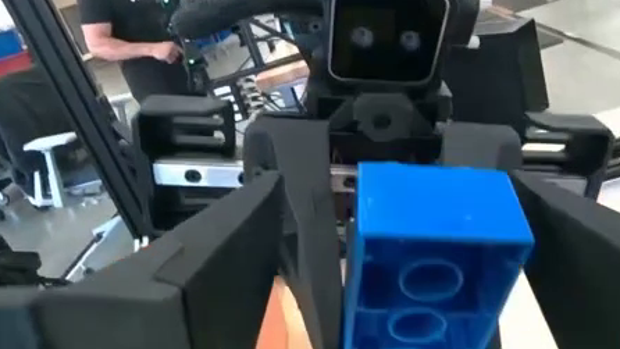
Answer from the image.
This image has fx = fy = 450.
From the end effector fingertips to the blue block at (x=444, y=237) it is 0.03 metres.
